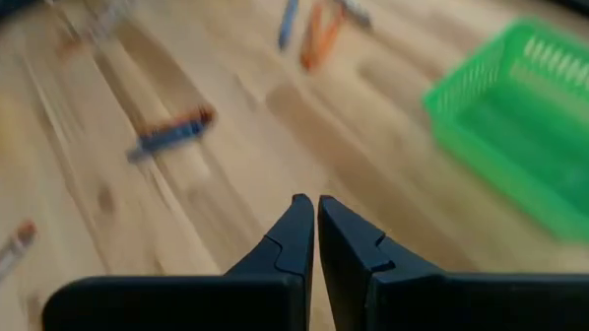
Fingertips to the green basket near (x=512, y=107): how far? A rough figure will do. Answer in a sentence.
The straight-line distance between the gripper tips and the green basket is 261 mm.

